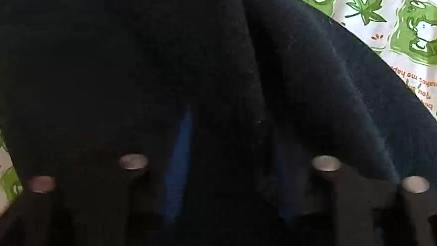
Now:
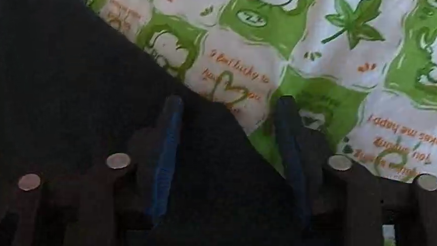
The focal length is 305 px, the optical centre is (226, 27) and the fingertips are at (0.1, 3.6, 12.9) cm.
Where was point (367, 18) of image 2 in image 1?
[373, 8]
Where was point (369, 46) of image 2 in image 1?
[376, 24]
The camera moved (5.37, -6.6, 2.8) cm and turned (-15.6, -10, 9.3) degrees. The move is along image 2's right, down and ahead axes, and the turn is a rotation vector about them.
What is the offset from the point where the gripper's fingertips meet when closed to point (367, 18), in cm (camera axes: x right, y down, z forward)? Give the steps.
Match in image 1: (373, 8)
Lens distortion: large, but it mostly cancels out here
Corrected for the turn = (373, 8) rotated by (15.6, 10, -9.3) degrees = (446, -120)
Shift in y = -120 − 18 = -138 px
Pixels from centre = -120 − 27 = -147 px
Depth = (focal length × move down − pixels from centre × move ahead) ÷ shift = (305 × (-6.6) − (-147) × 2.8) ÷ (-138) = (-2013 − (-411.6)) ÷ (-138) = -1601.4 ÷ (-138) = 11.6 cm
Right of the camera ≈ 5.8 cm
Down from the camera ≈ -0.4 cm
Offset = (right, down, depth) − fingertips = (5.8, -0.4, 11.6) − (0.1, 3.6, 12.9) = (5.7, -4.0, -1.3) cm
Between the fingers? no
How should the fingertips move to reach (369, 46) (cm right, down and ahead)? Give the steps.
Match in image 1: (376, 24)
Lens distortion: large, but it mostly cancels out here
Corrected for the turn = (376, 24) rotated by (15.6, 10, -9.3) degrees = (450, -101)
Shift in y = -101 − 46 = -147 px
Pixels from centre = -101 − 27 = -128 px
Depth = (focal length × move down − pixels from centre × move ahead) ÷ shift = (305 × (-6.6) − (-128) × 2.8) ÷ (-147) = (-2013 − (-358.4)) ÷ (-147) = -1654.6 ÷ (-147) = 11.3 cm
Right of the camera ≈ 5.8 cm
Down from the camera ≈ 0.8 cm
Offset = (right, down, depth) − fingertips = (5.8, 0.8, 11.3) − (0.1, 3.6, 12.9) = (5.7, -2.8, -1.6) cm
Between the fingers? no
